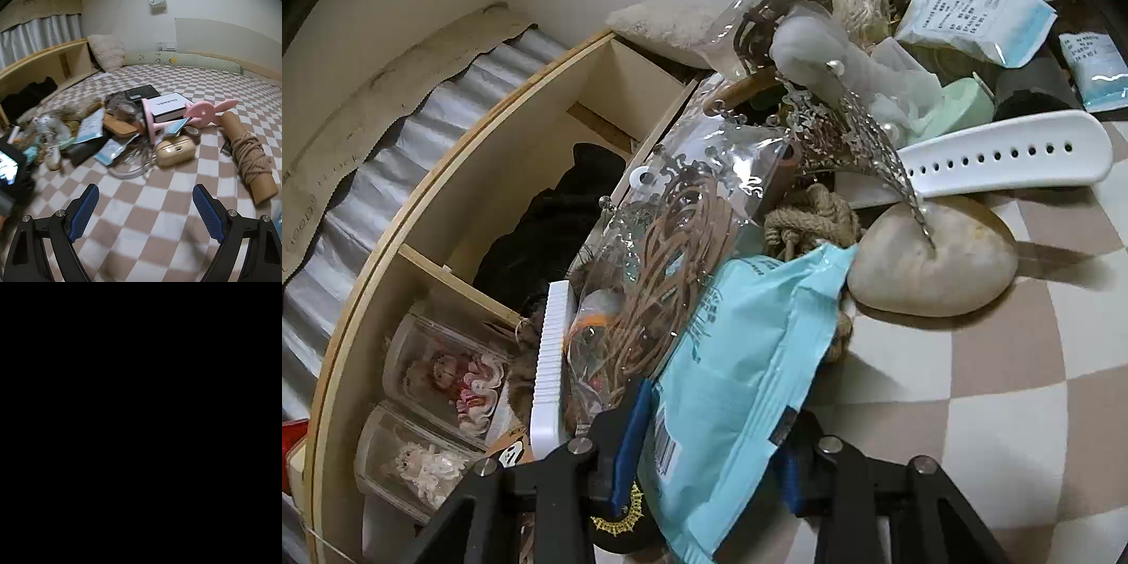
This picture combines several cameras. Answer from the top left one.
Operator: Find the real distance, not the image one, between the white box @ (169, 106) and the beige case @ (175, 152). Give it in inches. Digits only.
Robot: 5.1
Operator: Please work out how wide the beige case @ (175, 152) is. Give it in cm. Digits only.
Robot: 4.6
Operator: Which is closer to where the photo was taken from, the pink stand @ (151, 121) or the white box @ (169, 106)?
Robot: pink stand
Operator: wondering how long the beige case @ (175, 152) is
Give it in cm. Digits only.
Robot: 7.1
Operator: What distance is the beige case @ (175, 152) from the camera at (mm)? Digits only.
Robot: 215
